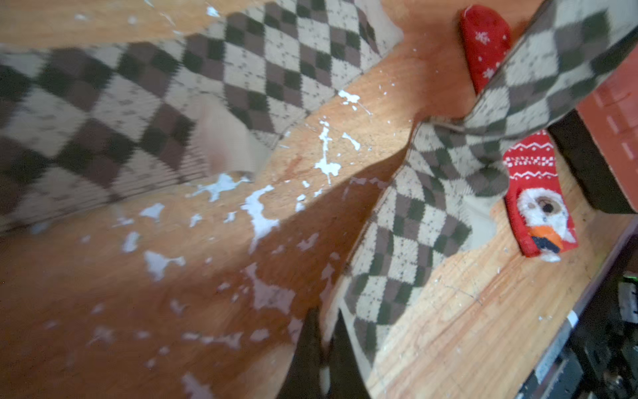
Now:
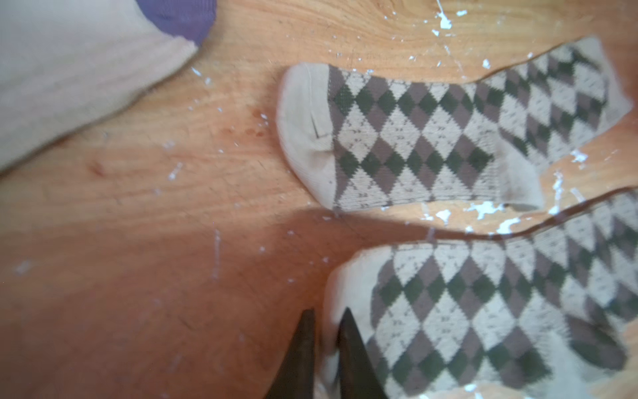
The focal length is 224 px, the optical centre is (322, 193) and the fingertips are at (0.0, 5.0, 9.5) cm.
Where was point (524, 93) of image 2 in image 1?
[255, 38]
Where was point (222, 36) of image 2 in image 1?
out of view
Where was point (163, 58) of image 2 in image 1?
out of view
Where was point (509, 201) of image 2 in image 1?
[224, 172]
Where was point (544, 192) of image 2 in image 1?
[306, 145]
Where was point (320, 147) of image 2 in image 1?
out of view
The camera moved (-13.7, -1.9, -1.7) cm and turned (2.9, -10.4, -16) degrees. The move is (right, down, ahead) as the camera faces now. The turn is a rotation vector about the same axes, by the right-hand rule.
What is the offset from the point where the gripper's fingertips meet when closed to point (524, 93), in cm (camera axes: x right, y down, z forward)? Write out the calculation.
In image 1: (255, 38)
Lens distortion: small
Corrected for the turn = (255, 38) rotated by (-2.9, 10.4, 16) degrees = (339, 51)
Parallax in x = 339 - 524 = -185 px
Pixels from centre = 339 - 322 = 17 px
Depth = (focal length * move right - pixels from centre * move ahead) / parallax = (224 * (-13.7) - 17 * (-1.7)) / (-185) = (-3068.8 - (-28.9)) / (-185) = -3039.9 / (-185) = 16.4 cm
Right of the camera ≈ 14.8 cm
Down from the camera ≈ -6.8 cm
From the fingertips = (right, down, depth) - fingertips = (14.8, -6.8, 16.4) - (0.0, 5.0, 9.5) = (14.8, -11.8, 6.9) cm
Between the fingers? no
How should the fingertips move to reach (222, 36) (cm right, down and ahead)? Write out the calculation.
In image 1: out of view, so can't triangulate
Depth ≈ 12.7 cm
Right of the camera ≈ -5.7 cm
Down from the camera ≈ -8.3 cm
From the fingertips = (right, down, depth) - fingertips = (-5.7, -8.3, 12.7) - (0.0, 5.0, 9.5) = (-5.7, -13.3, 3.2) cm
Between the fingers? no
